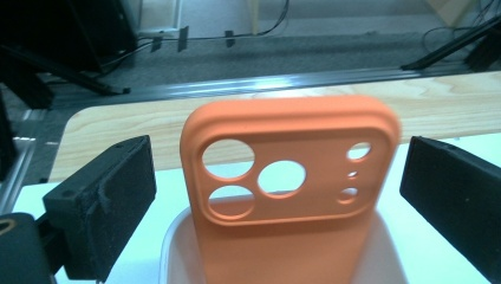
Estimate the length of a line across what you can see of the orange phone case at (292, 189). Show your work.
Actual span: about 7.2 cm
Edges: (188, 189), (379, 189)
Span in the image = 379 - 188 = 191 px
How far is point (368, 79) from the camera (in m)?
1.284
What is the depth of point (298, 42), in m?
1.459
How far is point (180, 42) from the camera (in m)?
1.459
